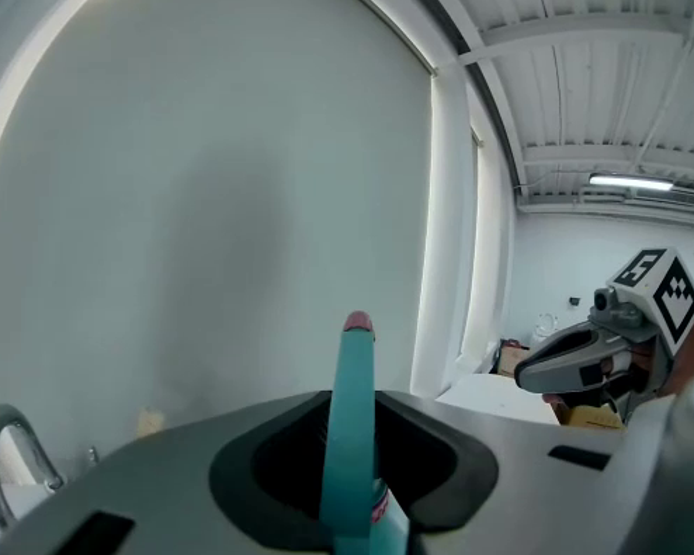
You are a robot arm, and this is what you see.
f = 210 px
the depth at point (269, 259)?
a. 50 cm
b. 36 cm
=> a
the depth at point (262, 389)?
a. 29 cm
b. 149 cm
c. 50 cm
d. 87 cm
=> c
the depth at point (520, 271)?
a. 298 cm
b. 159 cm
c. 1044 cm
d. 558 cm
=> a
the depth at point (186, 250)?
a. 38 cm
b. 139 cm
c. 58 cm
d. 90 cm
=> a
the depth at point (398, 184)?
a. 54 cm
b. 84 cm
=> b
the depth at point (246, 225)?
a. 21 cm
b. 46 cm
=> b
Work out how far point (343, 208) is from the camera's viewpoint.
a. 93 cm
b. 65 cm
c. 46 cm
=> b
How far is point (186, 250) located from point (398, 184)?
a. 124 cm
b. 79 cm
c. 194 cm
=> b
